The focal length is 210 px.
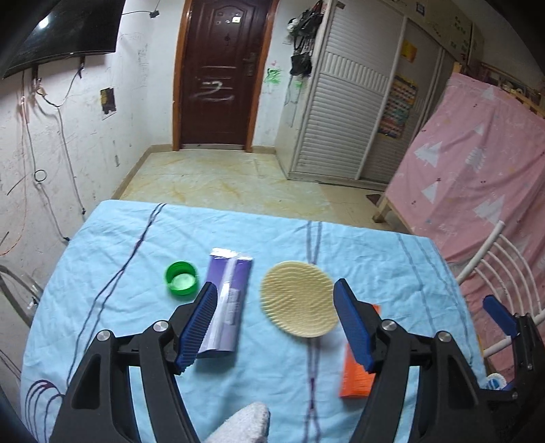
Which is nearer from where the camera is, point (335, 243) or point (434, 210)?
point (335, 243)

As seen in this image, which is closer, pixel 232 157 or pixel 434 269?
pixel 434 269

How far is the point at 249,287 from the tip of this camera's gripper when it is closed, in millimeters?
75

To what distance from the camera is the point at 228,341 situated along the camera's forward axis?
14.0cm

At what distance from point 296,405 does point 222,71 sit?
7.768 feet

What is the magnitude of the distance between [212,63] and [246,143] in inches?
40.20

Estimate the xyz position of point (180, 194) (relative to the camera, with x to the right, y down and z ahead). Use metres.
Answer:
(-0.728, -0.300, 1.507)

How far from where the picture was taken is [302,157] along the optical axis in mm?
1793

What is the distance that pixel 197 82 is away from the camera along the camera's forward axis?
1.637 metres

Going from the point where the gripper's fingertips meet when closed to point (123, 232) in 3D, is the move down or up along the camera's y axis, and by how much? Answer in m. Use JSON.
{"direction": "up", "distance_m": 0.035}

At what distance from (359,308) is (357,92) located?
6.284 ft

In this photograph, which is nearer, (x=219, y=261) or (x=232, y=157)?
(x=219, y=261)

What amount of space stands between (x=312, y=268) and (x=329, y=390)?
11.0cm

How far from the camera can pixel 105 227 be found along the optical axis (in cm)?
20.8

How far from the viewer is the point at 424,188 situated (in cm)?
116.2

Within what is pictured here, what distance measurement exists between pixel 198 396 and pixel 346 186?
2.214 meters

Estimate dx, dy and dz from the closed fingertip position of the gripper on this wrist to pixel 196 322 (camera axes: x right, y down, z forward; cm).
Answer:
(-3.3, 0.4, -5.0)

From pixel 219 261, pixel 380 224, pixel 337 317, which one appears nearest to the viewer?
pixel 337 317

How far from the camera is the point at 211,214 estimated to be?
0.868 feet

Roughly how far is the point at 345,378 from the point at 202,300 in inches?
5.45

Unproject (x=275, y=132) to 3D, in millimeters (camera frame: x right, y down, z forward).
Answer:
(22, -1129, 2168)

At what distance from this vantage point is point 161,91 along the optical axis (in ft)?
5.081

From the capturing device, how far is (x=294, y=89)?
1572 millimetres

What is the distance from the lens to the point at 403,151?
1.916 metres

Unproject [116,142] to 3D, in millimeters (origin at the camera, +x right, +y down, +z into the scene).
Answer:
(-1212, -690, 1165)

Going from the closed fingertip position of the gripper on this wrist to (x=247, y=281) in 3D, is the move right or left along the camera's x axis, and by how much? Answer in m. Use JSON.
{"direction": "left", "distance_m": 0.025}

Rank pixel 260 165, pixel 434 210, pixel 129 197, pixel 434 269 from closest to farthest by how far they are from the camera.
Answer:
1. pixel 434 269
2. pixel 434 210
3. pixel 129 197
4. pixel 260 165
